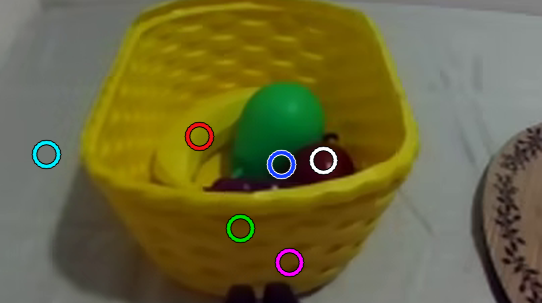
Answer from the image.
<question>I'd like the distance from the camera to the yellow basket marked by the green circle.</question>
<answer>24.2 cm</answer>
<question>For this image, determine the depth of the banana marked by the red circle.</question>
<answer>39.6 cm</answer>
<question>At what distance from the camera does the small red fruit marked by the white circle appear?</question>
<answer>34.4 cm</answer>
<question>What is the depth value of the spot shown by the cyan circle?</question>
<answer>42.4 cm</answer>
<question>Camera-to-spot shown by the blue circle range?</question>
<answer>36.5 cm</answer>
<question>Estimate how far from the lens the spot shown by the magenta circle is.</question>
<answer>26.9 cm</answer>
